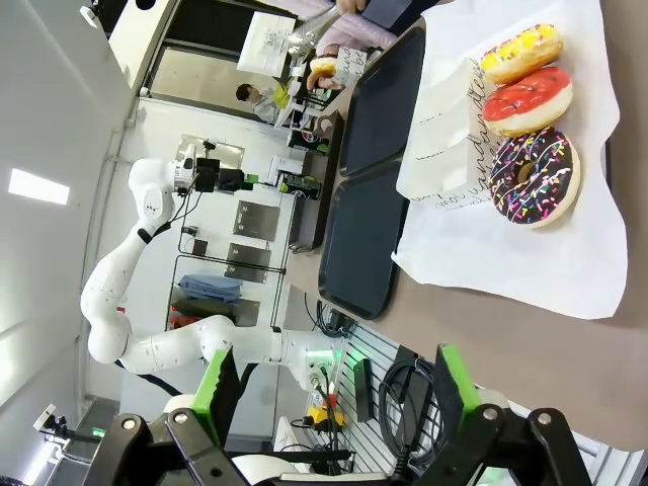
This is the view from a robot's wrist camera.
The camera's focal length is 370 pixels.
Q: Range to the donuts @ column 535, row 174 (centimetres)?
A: 25.9cm
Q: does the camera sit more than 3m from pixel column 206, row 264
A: yep
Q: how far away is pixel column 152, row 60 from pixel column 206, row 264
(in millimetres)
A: 2626mm
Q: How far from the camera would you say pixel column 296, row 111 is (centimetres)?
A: 337.7cm
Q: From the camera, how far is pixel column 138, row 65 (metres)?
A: 3.341m
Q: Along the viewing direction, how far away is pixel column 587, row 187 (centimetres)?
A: 22.7cm
